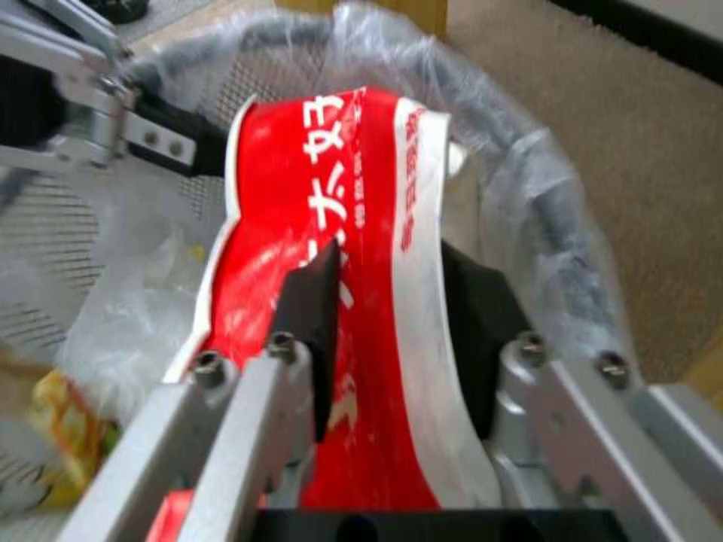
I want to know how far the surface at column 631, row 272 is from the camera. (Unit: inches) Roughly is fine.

About 22 inches.

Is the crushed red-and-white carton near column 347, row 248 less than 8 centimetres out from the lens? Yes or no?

No.

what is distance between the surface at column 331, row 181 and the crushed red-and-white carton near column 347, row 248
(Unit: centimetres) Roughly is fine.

About 2 centimetres.

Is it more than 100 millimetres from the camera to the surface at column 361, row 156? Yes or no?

Yes.

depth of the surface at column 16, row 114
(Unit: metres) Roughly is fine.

About 0.14 metres.

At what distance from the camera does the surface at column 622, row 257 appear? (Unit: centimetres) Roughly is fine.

About 58 centimetres.

